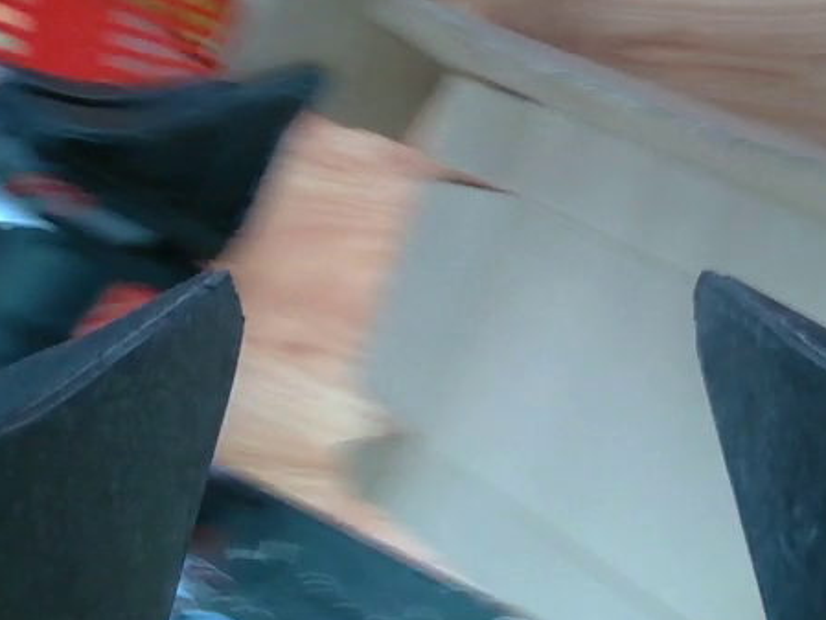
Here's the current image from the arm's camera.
Hey, is the paper box at (547,471) within 0.28 metres of your fingertips right now? (yes/no)
no
